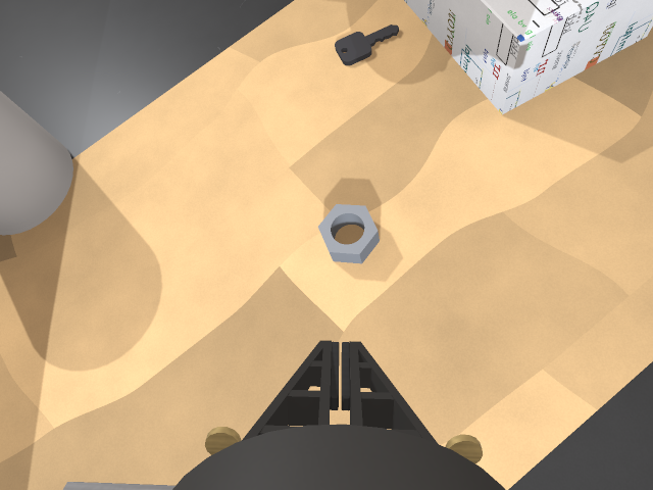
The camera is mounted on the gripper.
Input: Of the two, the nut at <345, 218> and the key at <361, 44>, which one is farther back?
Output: The key is the farther one.
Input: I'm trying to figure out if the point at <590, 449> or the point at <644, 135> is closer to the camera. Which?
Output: The point at <590, 449> is the nearer one.
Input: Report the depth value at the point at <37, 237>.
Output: Maybe 0.289 meters.
